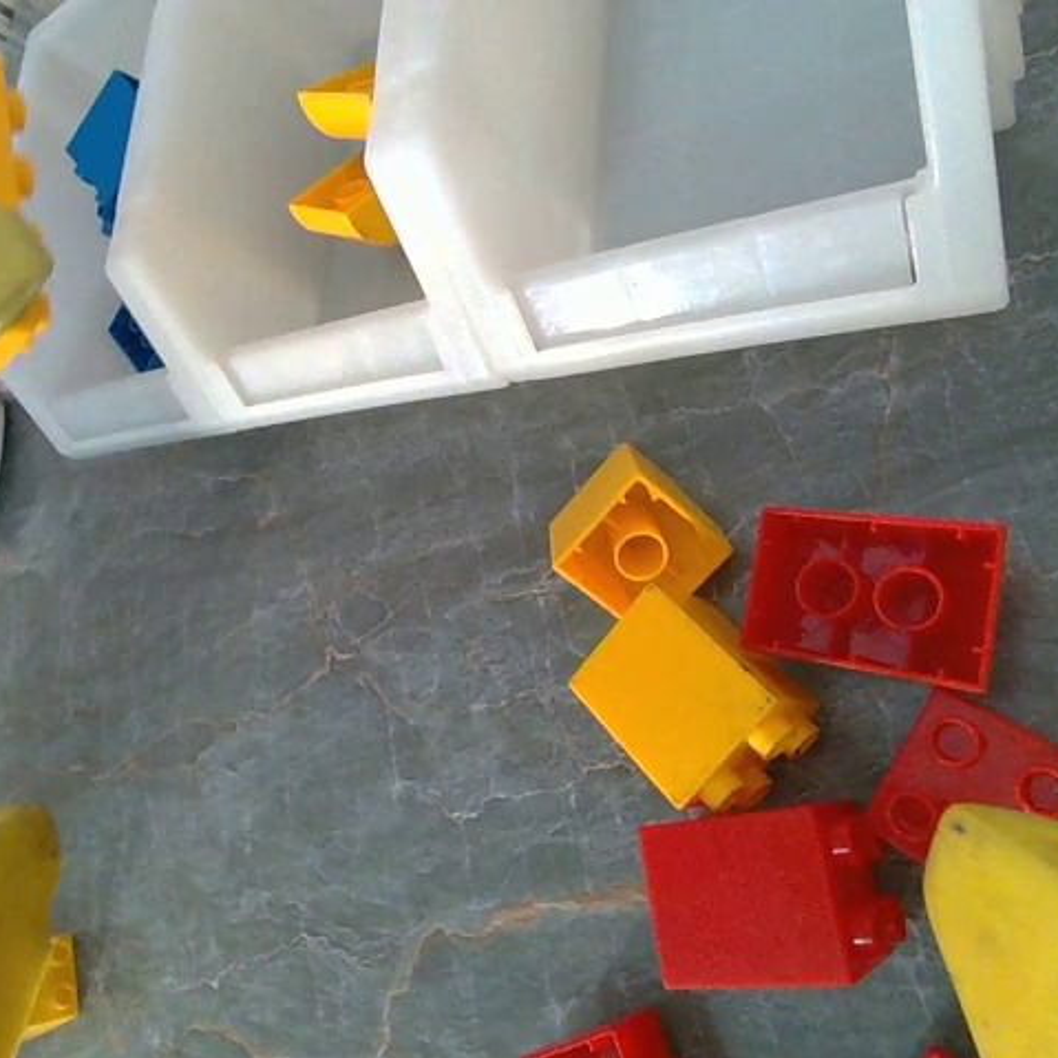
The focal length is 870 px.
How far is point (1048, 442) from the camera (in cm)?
18.0
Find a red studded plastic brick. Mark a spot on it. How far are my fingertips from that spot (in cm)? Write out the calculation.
Where the fingertips would meet: pixel (496, 847), depth ≈ 9.3 cm
Red studded plastic brick: pixel (877, 595), depth ≈ 17.3 cm
Forward = object depth - fingertip depth = 17.3 - 9.3 = 8.0 cm
Right of the fingertips ≈ 7.7 cm
Down from the fingertips ≈ -2.1 cm
Distance = sqrt(forward^2 + right^2 + down^2) = sqrt(8.0^2 + 7.7^2 + (-2.1)^2) = 11.3 cm
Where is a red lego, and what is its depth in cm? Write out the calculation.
Location: (765, 900)
Edge pixels: (653, 917), (875, 890)
Size in pixels = sqrt((875 - 653)^2 + (917 - 890)^2) = 224 px
Physical size ≈ 4.4 cm
Distance from the camera = focal length * physical size / size in pixels = 870 * 4.4 / 224 = 17.1 cm
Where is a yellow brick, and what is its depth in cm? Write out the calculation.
Location: (696, 707)
Edge pixels: (613, 629), (766, 773)
Size in pixels = sqrt((766 - 613)^2 + (773 - 629)^2) = 210 px
Physical size ≈ 4.7 cm
Distance from the camera = focal length * physical size / size in pixels = 870 * 4.7 / 210 = 19.5 cm
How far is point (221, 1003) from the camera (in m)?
0.29
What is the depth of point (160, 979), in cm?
31.8
